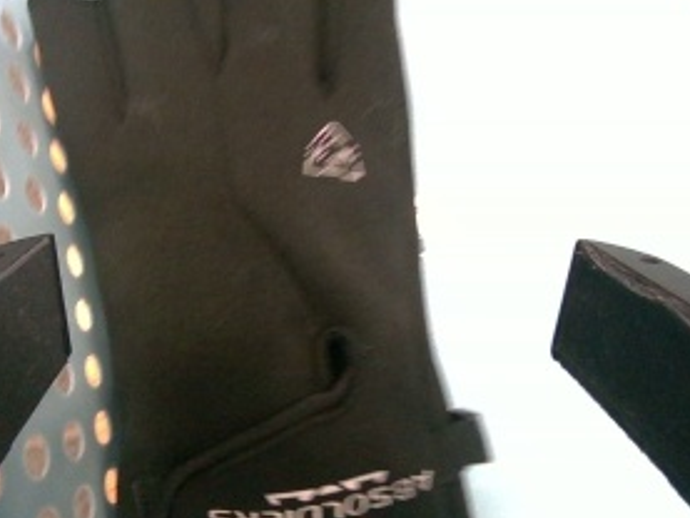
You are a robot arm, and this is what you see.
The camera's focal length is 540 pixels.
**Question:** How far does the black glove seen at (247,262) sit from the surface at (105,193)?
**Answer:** About 4.2 cm.

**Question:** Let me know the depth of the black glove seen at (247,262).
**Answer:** About 11.9 cm.

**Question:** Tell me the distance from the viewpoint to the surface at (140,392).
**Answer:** About 12.2 cm.

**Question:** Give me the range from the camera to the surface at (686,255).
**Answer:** About 16.5 cm.

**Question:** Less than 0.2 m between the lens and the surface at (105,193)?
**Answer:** Yes.

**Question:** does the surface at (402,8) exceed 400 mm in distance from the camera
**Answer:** No.

